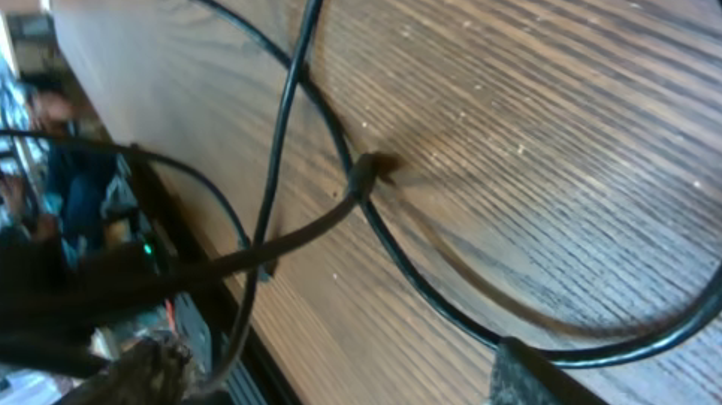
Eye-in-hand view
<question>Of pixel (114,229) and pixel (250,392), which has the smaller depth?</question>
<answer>pixel (250,392)</answer>
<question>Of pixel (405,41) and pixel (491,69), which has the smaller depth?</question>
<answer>pixel (491,69)</answer>
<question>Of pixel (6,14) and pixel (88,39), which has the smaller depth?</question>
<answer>pixel (88,39)</answer>
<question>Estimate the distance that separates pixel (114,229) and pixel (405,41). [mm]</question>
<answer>328 millimeters</answer>
